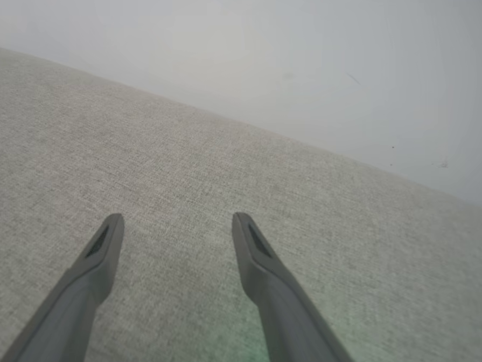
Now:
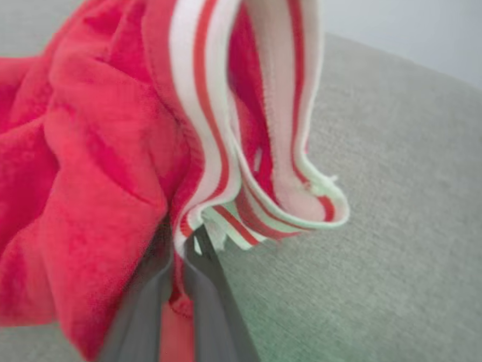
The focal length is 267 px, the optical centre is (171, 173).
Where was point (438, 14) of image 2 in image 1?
[274, 91]
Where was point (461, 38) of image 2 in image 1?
[297, 111]
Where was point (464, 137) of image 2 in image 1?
[274, 222]
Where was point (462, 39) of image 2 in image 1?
[299, 113]
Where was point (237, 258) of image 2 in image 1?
out of view
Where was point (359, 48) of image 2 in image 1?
[182, 125]
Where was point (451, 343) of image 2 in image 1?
out of view
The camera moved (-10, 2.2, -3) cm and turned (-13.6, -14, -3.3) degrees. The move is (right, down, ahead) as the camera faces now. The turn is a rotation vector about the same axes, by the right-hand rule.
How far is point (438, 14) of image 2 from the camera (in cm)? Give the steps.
Match in image 1: (274, 91)
Lens distortion: too large to triangulate
Estimated depth ~ 28.9 cm
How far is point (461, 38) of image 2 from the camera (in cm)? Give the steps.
Match in image 1: (297, 111)
Lens distortion: too large to triangulate
Estimated depth ~ 28.9 cm
